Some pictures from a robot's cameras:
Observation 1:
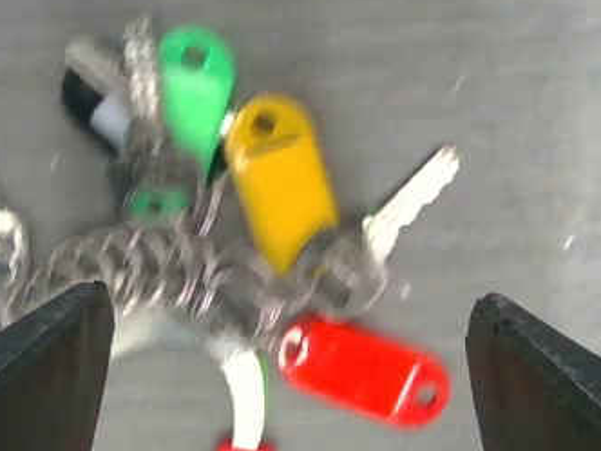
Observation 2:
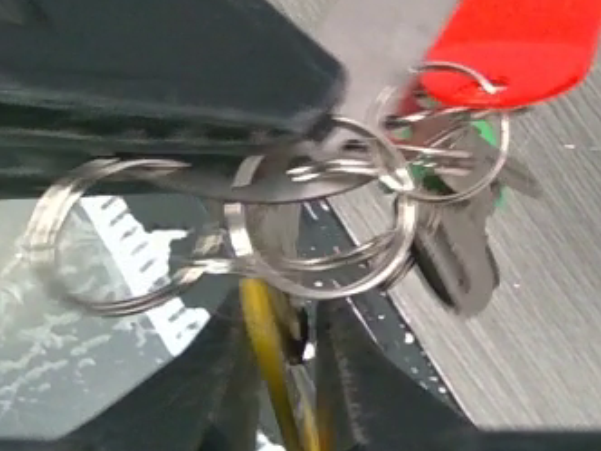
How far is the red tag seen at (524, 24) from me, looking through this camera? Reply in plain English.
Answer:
That's 11.2cm.
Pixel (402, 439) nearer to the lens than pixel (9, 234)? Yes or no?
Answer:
yes
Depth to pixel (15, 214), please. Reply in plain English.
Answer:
Maybe 48.6cm.
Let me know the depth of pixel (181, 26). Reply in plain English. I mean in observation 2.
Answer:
I'd say 9.1cm.
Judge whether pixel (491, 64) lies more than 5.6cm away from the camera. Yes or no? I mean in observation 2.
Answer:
yes
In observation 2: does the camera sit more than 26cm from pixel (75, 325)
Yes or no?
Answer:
yes
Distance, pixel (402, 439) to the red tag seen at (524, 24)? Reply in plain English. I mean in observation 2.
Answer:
Close to 6.4cm.
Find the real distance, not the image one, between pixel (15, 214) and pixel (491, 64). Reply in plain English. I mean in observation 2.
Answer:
Around 42.9cm.
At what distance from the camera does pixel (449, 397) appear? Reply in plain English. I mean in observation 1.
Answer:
Roughly 21.6cm from the viewpoint.
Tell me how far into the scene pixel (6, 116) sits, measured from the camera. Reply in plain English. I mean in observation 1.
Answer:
It's about 20.4cm away.
